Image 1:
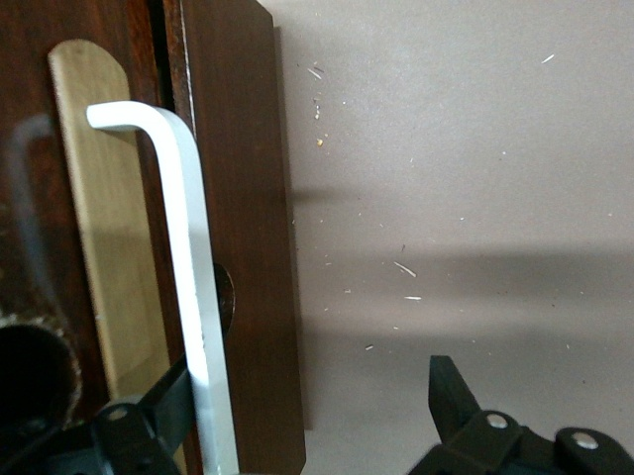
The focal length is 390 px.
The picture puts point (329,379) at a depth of 295 millimetres.
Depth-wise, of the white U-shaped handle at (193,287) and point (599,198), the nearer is the white U-shaped handle at (193,287).
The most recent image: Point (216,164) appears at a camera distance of 176 millimetres.
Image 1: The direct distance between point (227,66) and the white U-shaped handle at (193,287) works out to 119 millimetres.
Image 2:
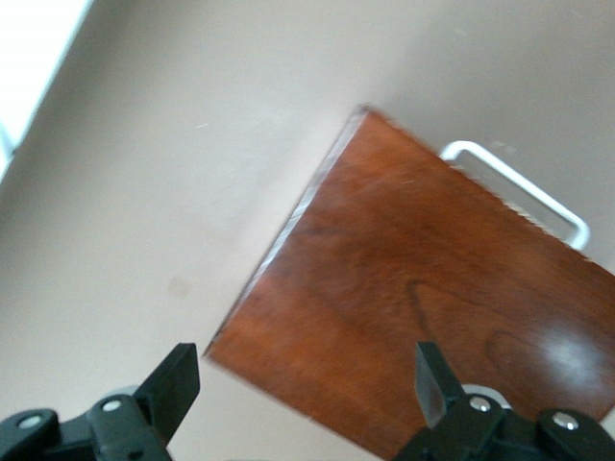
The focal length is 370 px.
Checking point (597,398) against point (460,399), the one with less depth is point (460,399).
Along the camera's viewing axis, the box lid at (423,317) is 322 millimetres out.
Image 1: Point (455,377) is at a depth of 129 millimetres.
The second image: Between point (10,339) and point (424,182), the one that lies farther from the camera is point (10,339).
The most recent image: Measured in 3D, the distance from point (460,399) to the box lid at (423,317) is 216 millimetres.
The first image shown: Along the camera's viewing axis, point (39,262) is 115 millimetres out.
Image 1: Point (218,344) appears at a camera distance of 136 millimetres.
